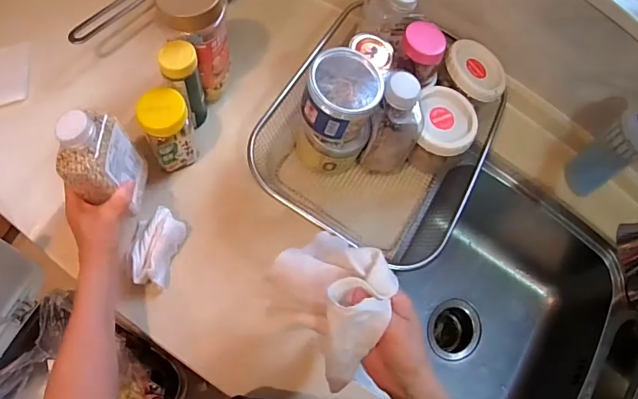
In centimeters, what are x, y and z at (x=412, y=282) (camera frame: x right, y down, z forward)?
(17.1, 14.4, 81.9)

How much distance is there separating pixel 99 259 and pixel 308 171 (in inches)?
11.75

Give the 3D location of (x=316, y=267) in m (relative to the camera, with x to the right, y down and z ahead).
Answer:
(-0.001, 0.062, 0.430)

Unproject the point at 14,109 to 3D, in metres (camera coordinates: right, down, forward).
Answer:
(-0.462, -0.142, 0.603)

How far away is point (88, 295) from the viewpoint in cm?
44.3

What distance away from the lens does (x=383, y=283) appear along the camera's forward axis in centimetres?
41.7

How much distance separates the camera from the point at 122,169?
492mm

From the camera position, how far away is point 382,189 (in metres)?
0.67

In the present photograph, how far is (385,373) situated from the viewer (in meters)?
0.42

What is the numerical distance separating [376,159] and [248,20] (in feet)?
1.06

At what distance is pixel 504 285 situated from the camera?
2.799 feet

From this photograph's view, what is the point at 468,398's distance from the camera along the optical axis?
77.7 centimetres

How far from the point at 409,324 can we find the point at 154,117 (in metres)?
0.35

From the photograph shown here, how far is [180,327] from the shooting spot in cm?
54.0

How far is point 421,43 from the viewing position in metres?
0.55

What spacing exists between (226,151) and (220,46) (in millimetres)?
142

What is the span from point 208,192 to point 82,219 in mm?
182
